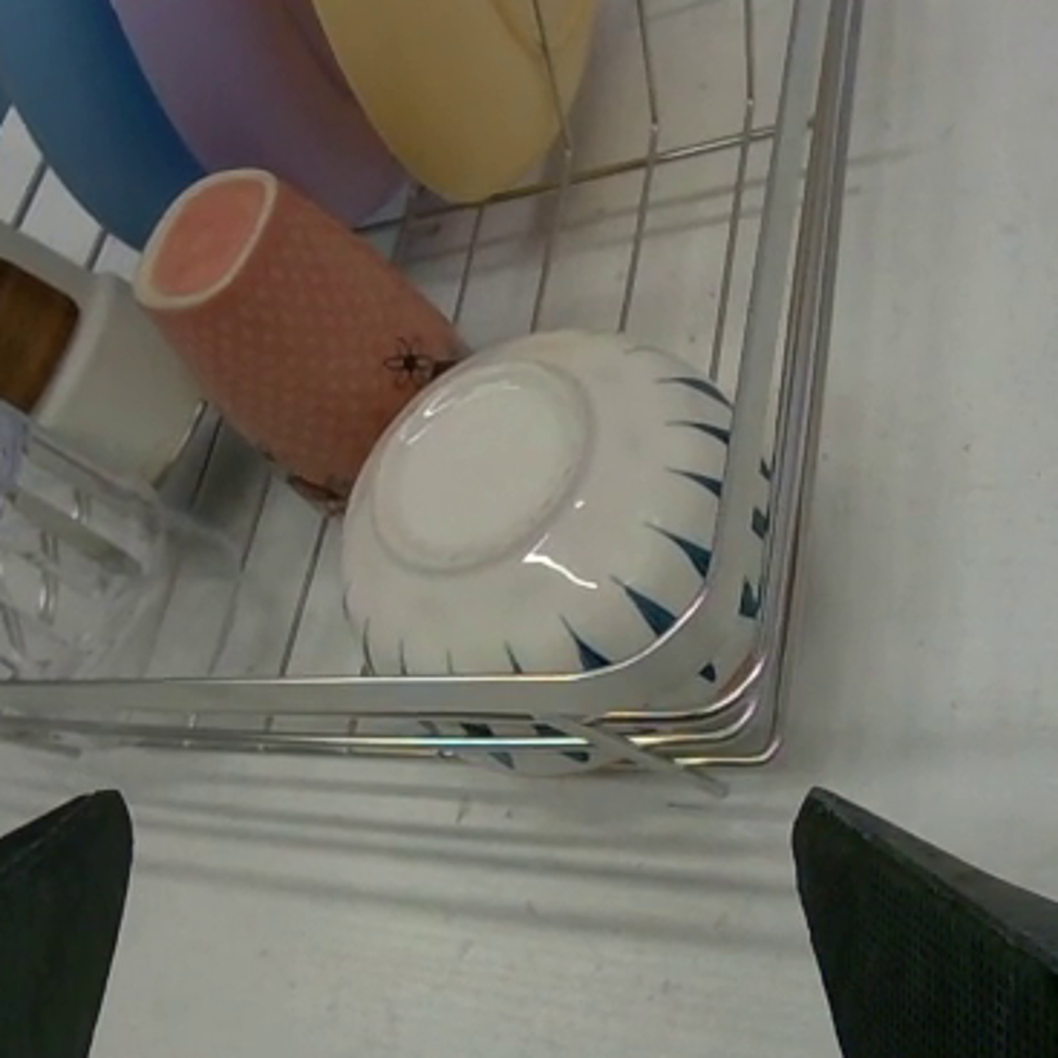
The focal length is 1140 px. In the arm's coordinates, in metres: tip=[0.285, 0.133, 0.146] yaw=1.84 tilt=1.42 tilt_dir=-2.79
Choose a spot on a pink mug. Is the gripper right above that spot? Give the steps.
Pink mug: pixel (304, 335)
Going straight down, the gripper lands at: (761, 996)
Error right in the image ~ -0.066 m
Error up in the image ~ 0.148 m
Image right, in the arm's axes = (cos(yaw), sin(yaw)) = (cos(1.84), sin(1.84)) = (-0.266, 0.964)
Image up, in the arm's axes = (-sin(yaw), cos(yaw)) = (-0.964, -0.266)
Move = error right * image right + error up * image up = -0.066 * (-0.266, 0.964) + 0.148 * (-0.964, -0.266) = (-0.125, -0.103) m
Goal = tip + move = (0.285, 0.133) + (-0.125, -0.103) = (0.160, 0.030) m
Length of the move = sqrt((-0.125)**2 + (-0.103)**2) = 0.162 m
Lined up (within 0.02 m)? 0.162 >= 0.02, so no
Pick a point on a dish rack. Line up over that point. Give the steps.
Dish rack: pixel (667, 229)
Going straight down, the gripper lands at: (761, 996)
Error right in the image ~ 0.003 m
Error up in the image ~ 0.241 m
Image right, in the arm's axes = (cos(yaw), sin(yaw)) = (cos(1.84), sin(1.84)) = (-0.266, 0.964)
Image up, in the arm's axes = (-sin(yaw), cos(yaw)) = (-0.964, -0.266)
Move = error right * image right + error up * image up = 0.003 * (-0.266, 0.964) + 0.241 * (-0.964, -0.266) = (-0.233, -0.061) m
Goal = tip + move = (0.285, 0.133) + (-0.233, -0.061) = (0.052, 0.072) m
Length of the move = sqrt((-0.233)**2 + (-0.061)**2) = 0.241 m
Lined up before moving (within 0.02 m)? 0.241 >= 0.02, so no
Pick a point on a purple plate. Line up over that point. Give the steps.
Purple plate: pixel (240, 67)
Going straight down, the gripper lands at: (761, 996)
Error right in the image ~ -0.075 m
Error up in the image ~ 0.228 m
Image right, in the arm's axes = (cos(yaw), sin(yaw)) = (cos(1.84), sin(1.84)) = (-0.266, 0.964)
Image up, in the arm's axes = (-sin(yaw), cos(yaw)) = (-0.964, -0.266)
Move = error right * image right + error up * image up = -0.075 * (-0.266, 0.964) + 0.228 * (-0.964, -0.266) = (-0.200, -0.133) m
Goal = tip + move = (0.285, 0.133) + (-0.200, -0.133) = (0.085, 0.000) m
Length of the move = sqrt((-0.200)**2 + (-0.133)**2) = 0.240 m
Lined up before moving (within 0.02 m)? 0.240 >= 0.02, so no
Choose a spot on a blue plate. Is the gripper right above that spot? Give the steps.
Blue plate: pixel (67, 67)
Going straight down, the gripper lands at: (761, 996)
Error right in the image ~ -0.120 m
Error up in the image ~ 0.235 m
Image right, in the arm's axes = (cos(yaw), sin(yaw)) = (cos(1.84), sin(1.84)) = (-0.266, 0.964)
Image up, in the arm's axes = (-sin(yaw), cos(yaw)) = (-0.964, -0.266)
Move = error right * image right + error up * image up = -0.120 * (-0.266, 0.964) + 0.235 * (-0.964, -0.266) = (-0.195, -0.178) m
Goal = tip + move = (0.285, 0.133) + (-0.195, -0.178) = (0.090, -0.045) m
Length of the move = sqrt((-0.195)**2 + (-0.178)**2) = 0.264 m
Lined up (within 0.02 m)? 0.264 >= 0.02, so no
